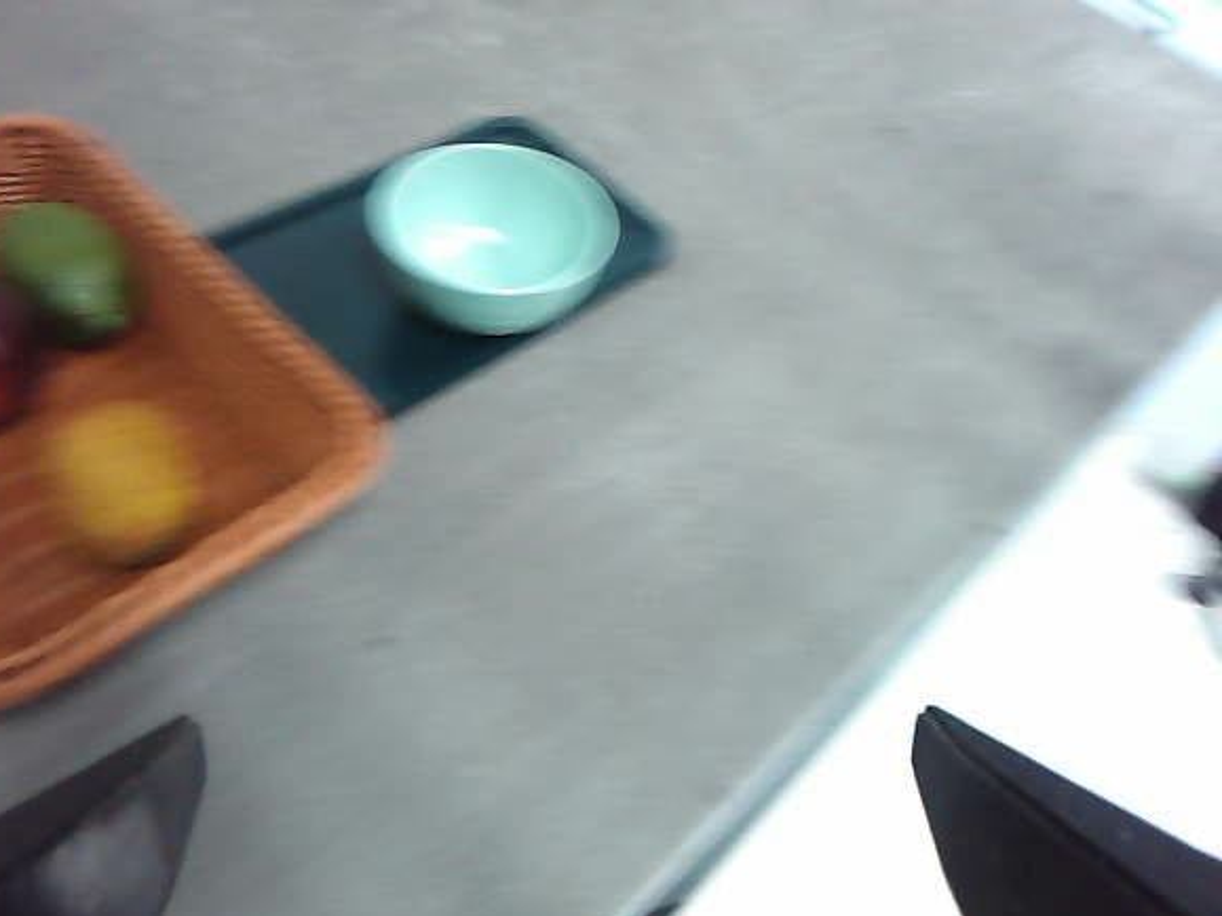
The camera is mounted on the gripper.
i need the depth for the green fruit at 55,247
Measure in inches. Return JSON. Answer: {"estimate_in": 17.3}
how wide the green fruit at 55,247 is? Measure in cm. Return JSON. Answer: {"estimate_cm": 4.9}
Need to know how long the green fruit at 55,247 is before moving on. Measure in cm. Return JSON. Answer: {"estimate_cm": 7.3}
